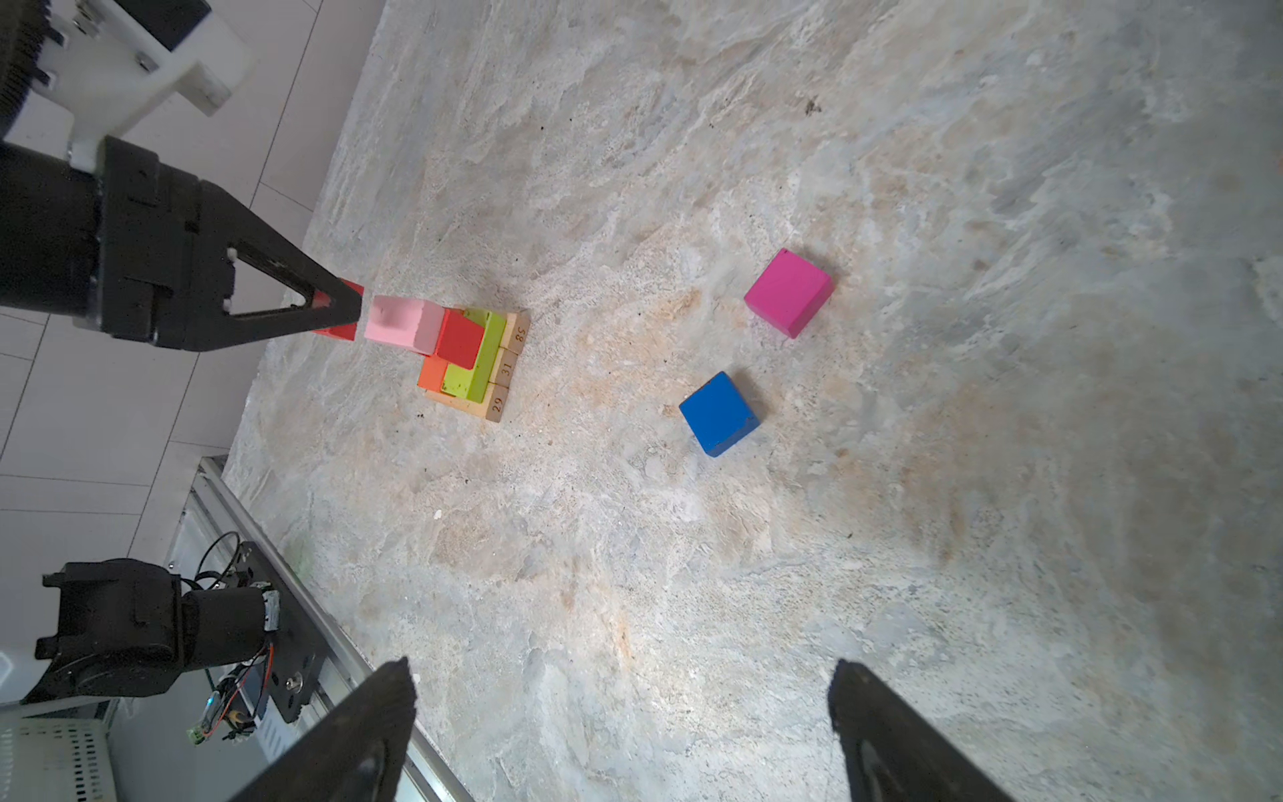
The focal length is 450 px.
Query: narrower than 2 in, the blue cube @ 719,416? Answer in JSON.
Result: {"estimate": true}
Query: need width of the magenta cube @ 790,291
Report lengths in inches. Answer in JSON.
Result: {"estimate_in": 1.2}
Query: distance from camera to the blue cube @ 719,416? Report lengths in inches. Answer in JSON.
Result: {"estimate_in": 9.0}
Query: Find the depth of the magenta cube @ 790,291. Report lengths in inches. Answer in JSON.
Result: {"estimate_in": 8.7}
